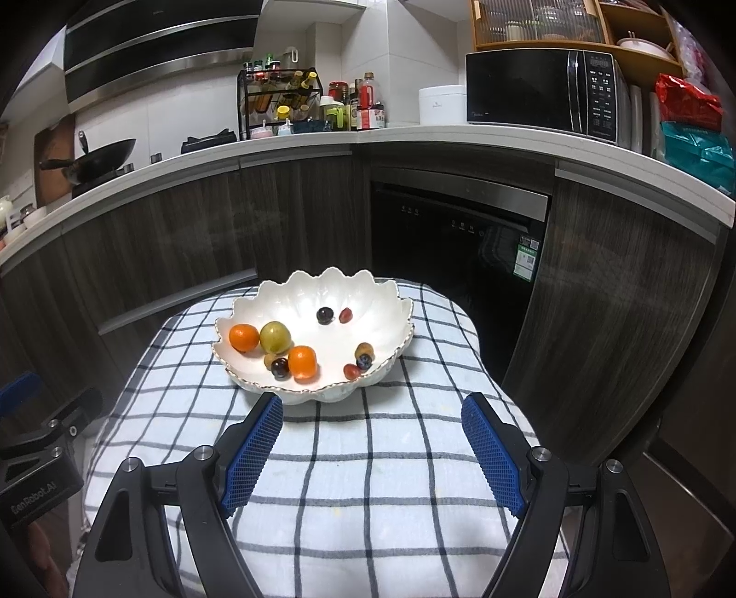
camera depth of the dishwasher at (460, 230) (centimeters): 61.8
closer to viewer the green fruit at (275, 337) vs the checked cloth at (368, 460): checked cloth
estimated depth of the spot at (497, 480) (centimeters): 7.4
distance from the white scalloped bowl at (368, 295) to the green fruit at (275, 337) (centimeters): 17.2
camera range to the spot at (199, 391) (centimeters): 34.4
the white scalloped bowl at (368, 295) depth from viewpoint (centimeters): 47.6
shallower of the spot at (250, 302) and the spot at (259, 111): spot at (250, 302)
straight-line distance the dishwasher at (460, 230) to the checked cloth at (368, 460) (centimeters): 53.7
